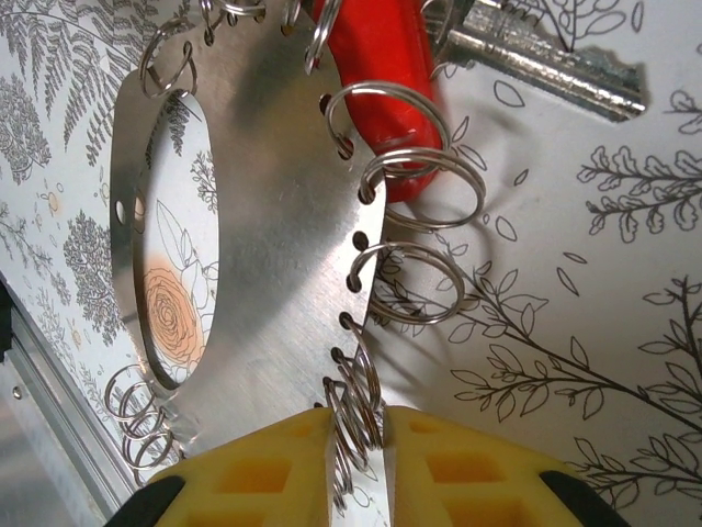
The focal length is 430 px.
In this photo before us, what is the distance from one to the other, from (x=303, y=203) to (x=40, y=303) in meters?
0.233

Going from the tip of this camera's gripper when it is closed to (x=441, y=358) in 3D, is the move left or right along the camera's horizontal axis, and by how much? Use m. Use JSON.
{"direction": "right", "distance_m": 0.018}

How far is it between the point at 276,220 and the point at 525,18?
0.220ft

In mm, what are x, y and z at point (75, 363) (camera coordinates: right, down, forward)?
(-156, 56, 236)

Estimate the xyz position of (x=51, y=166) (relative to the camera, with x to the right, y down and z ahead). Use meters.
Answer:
(-0.141, -0.045, 0.197)

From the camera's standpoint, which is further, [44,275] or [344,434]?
[44,275]

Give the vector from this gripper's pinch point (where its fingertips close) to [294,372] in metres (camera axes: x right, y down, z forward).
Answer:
(-0.017, -0.006, 0.024)

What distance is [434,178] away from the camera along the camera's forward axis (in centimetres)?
8.6

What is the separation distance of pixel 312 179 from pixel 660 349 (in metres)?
0.073

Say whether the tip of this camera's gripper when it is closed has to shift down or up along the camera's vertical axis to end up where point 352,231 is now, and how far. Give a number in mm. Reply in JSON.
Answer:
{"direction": "up", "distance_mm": 42}

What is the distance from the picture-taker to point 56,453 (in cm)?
29.5

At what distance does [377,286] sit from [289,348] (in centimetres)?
3.3

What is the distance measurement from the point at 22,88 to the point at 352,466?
0.724 feet

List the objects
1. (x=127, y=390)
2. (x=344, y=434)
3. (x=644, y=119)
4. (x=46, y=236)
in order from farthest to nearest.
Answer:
(x=46, y=236), (x=127, y=390), (x=344, y=434), (x=644, y=119)

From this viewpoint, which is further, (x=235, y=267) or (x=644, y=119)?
(x=235, y=267)

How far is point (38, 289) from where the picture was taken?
24.5cm

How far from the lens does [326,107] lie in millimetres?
87

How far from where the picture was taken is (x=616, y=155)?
6.7cm

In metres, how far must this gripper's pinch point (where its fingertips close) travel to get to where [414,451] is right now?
0.025

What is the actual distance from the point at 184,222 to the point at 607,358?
125 millimetres

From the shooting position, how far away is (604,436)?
77 mm

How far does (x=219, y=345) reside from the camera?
0.455 feet

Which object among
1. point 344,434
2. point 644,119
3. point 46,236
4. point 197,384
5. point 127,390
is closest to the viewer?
point 644,119

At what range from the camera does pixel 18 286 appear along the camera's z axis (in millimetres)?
267

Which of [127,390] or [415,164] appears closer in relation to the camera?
[415,164]

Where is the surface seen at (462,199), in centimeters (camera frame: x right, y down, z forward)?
(2.1, -1.2, 8.3)

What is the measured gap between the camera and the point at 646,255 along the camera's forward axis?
0.221 ft
